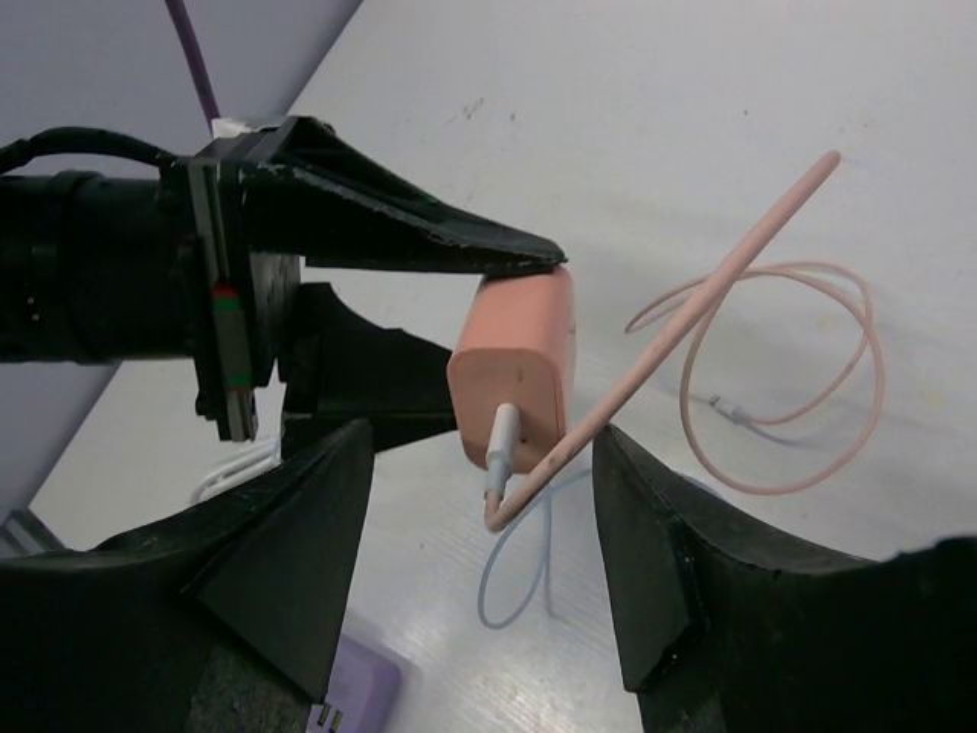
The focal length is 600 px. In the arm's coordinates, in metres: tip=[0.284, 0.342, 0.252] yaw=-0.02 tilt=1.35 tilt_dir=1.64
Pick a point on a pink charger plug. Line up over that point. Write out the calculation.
Pink charger plug: pixel (510, 367)
Where the gripper would land: (478, 437)
Error right in the image ≈ 0.013 m
Error up in the image ≈ 0.011 m
Image right, in the arm's axes = (cos(yaw), sin(yaw)) = (cos(-0.02), sin(-0.02)) = (1.000, -0.020)
Image up, in the arm's axes = (-sin(yaw), cos(yaw)) = (0.020, 1.000)
Move = error right × image right + error up × image up = 0.013 × (1.000, -0.020) + 0.011 × (0.020, 1.000) = (0.013, 0.011) m
Target = tip + move = (0.284, 0.342) + (0.013, 0.011) = (0.297, 0.353) m
Length of the move = √(0.013² + 0.011²) = 0.017 m
Already lined up (within 0.02 m)? 0.017 < 0.02, so yes
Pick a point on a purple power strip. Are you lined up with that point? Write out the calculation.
Purple power strip: pixel (364, 683)
Where the gripper would land: (478, 437)
Error right in the image ≈ -0.174 m
Error up in the image ≈ -0.064 m
Image right, in the arm's axes = (cos(yaw), sin(yaw)) = (cos(-0.02), sin(-0.02)) = (1.000, -0.020)
Image up, in the arm's axes = (-sin(yaw), cos(yaw)) = (0.020, 1.000)
Move = error right × image right + error up × image up = -0.174 × (1.000, -0.020) + (-0.064) × (0.020, 1.000) = (-0.175, -0.061) m
Target = tip + move = (0.284, 0.342) + (-0.175, -0.061) = (0.109, 0.281) m
Length of the move = √((-0.175)² + (-0.061)²) = 0.185 m
Lined up (within 0.02 m)? 0.185 ≥ 0.02, so no
